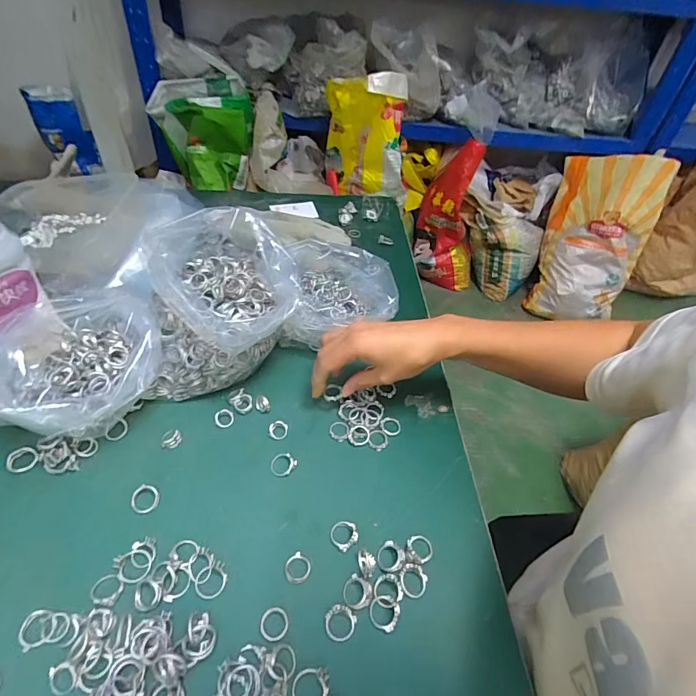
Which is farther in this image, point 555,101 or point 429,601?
point 555,101

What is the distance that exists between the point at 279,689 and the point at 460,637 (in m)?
0.133

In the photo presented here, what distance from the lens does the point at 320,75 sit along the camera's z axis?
1.544 metres

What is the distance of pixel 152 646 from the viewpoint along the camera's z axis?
0.913ft

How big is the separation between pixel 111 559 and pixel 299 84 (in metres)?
1.746

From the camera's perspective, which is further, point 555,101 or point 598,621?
point 555,101

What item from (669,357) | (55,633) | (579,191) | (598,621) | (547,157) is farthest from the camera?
(547,157)

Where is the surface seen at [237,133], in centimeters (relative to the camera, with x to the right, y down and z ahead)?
(-38.7, -74.9, 145.5)

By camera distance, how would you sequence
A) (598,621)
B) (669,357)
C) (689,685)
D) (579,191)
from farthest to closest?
(579,191) → (669,357) → (598,621) → (689,685)

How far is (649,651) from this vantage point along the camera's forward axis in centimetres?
18.1

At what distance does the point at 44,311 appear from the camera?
0.392 m

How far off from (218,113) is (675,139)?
1792 millimetres

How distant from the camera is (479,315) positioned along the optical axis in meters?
1.915

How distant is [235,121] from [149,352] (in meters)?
1.302

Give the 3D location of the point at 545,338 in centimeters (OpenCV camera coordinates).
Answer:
(18.4, -0.9, 38.9)

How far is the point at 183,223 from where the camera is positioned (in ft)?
1.994

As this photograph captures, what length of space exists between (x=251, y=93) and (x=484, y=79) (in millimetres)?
911

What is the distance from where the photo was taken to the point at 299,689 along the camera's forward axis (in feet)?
0.908

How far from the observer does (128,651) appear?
278mm

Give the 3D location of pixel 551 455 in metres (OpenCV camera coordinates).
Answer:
(0.638, 0.338, 1.313)

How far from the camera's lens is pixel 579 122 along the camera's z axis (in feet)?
5.469

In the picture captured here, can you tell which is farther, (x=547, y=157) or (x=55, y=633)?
(x=547, y=157)

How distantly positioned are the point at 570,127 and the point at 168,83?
1554 mm
